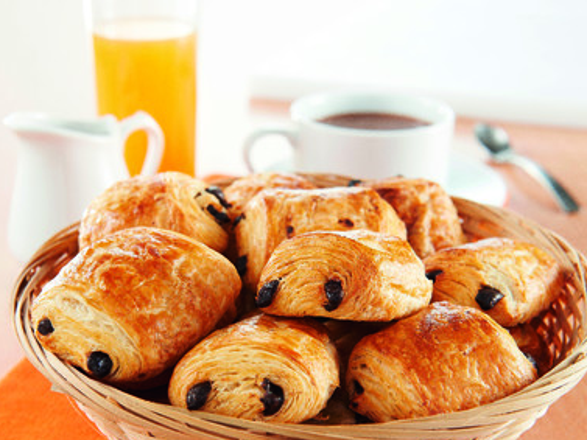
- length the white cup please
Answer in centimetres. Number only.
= 12.3
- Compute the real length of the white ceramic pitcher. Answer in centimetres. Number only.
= 9.8
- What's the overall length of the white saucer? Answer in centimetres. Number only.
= 15.7
